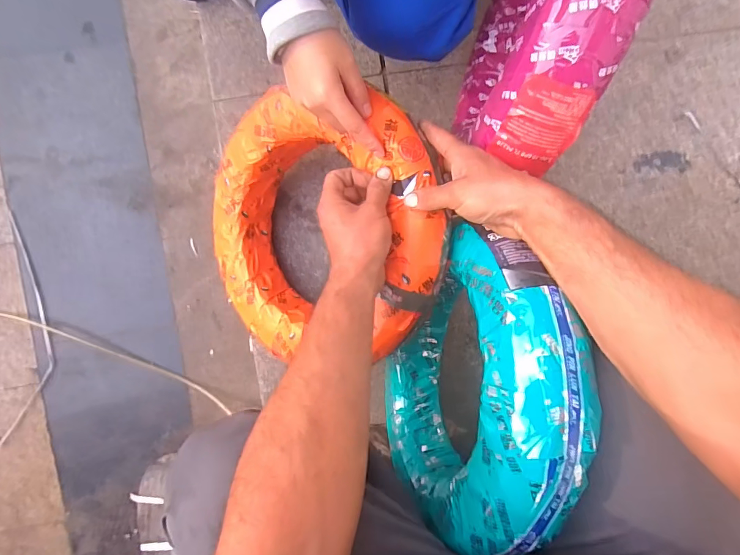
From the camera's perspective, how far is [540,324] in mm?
332

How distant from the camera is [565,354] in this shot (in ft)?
1.061

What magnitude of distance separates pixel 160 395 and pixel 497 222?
803 mm

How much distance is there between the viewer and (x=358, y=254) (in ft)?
1.254

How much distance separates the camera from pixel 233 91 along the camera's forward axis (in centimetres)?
68.2

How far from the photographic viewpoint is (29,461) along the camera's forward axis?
2.736 feet

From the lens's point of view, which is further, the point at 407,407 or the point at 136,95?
the point at 136,95

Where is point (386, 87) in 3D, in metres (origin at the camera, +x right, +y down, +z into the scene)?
(0.029, -0.323, 0.674)

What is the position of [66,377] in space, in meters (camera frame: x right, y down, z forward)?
(-0.630, 0.208, 0.826)

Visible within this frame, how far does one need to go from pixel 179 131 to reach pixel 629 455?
2.993 feet

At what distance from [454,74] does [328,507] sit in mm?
667

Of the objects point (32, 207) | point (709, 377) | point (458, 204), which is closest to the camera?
point (709, 377)

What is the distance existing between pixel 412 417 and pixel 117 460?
67.5 centimetres

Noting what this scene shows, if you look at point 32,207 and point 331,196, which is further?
point 32,207

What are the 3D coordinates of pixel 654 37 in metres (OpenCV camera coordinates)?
(0.489, -0.412, 0.682)

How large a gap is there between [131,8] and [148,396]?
2.614 feet

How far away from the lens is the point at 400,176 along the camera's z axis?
42.2 centimetres

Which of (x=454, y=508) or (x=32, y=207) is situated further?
(x=32, y=207)

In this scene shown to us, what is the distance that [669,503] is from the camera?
0.338 m

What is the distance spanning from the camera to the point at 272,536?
0.232 metres

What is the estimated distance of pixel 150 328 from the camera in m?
0.851

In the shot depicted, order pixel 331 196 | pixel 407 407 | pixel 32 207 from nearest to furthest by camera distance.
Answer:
pixel 331 196
pixel 407 407
pixel 32 207

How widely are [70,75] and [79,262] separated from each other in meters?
0.383
